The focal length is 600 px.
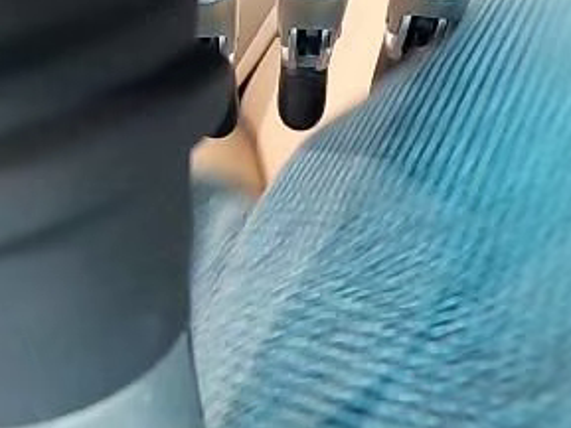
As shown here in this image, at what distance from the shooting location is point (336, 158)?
0.436 feet

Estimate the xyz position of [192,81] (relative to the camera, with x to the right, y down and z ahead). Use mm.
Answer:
(-10, -14, 61)

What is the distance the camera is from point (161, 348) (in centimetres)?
6.8

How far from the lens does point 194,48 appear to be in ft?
0.205

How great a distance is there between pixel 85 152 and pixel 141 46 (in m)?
0.011

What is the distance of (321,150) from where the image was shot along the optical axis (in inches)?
5.44

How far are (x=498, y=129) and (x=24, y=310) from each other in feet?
0.312

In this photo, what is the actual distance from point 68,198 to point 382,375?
0.064 metres

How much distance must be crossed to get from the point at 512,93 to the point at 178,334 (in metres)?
0.089

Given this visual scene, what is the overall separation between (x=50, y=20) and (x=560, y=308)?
93mm

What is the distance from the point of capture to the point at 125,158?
58 millimetres

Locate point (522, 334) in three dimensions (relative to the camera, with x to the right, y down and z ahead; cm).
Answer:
(3.9, 2.0, 10.3)

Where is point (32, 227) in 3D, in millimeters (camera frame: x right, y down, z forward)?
(-23, 1, 55)

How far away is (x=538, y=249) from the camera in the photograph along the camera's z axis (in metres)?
0.110

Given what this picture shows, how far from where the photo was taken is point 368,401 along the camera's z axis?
0.321ft

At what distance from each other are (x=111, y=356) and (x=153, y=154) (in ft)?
0.072

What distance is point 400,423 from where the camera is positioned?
0.309ft

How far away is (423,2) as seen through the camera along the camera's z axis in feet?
0.436
